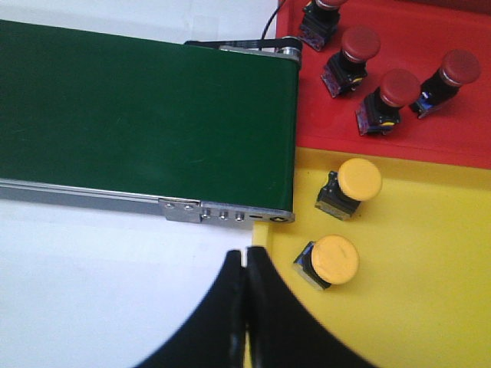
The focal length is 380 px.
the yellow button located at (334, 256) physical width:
37 millimeters
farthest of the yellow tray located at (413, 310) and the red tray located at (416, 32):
The red tray
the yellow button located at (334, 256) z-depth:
297 millimeters
